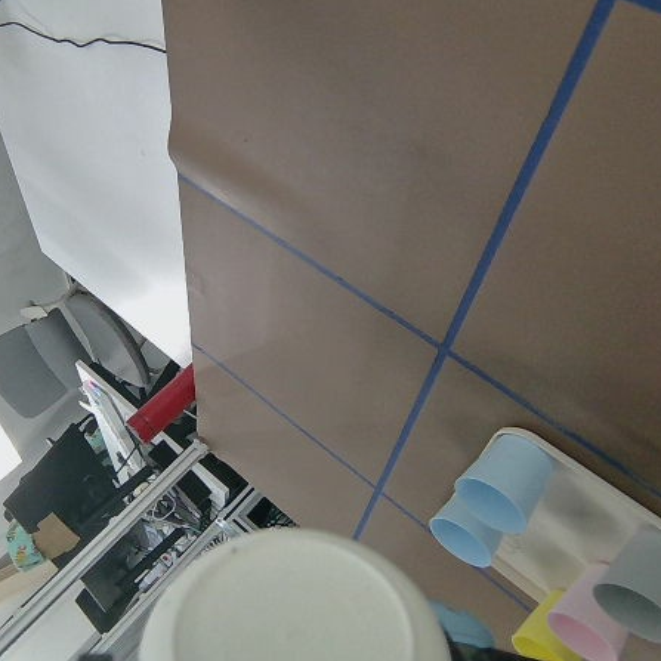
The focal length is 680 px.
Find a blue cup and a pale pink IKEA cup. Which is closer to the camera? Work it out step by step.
Blue cup: at (502, 488), depth ≈ 66.3 cm
Pale pink IKEA cup: at (580, 624), depth ≈ 73.3 cm
Comparison: 66.3 < 73.3
Closer: blue cup
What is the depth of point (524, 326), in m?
0.622
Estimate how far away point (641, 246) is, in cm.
49.2
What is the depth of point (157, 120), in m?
1.036
